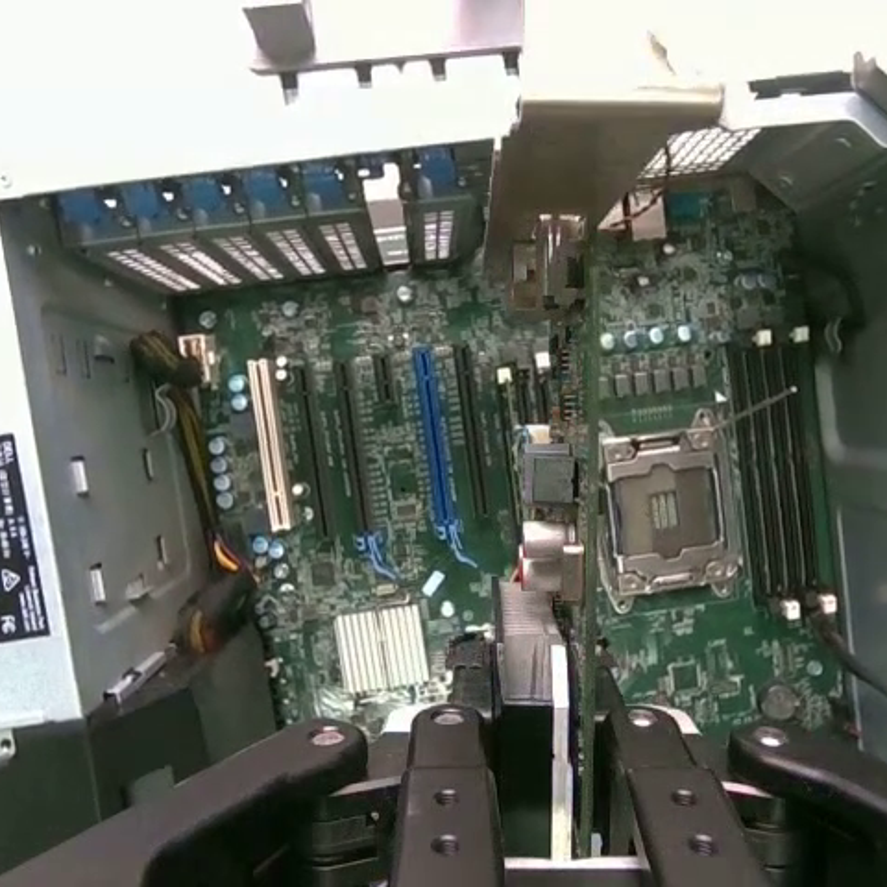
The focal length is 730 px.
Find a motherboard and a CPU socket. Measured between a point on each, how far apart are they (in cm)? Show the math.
Motherboard: pixel (372, 405), depth ≈ 37.6 cm
CPU socket: pixel (668, 481), depth ≈ 38.6 cm
Difference across the image ≈ 16.0 cm
Depth difference = 38.6 − 37.6 = 1.0 cm
Total distance = √(difference across the image² + depth difference²) = √(16.0² + 1.0²) = 16.0 cm
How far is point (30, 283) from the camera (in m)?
0.236
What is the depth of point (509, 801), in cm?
11.4
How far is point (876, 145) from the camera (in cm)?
25.5
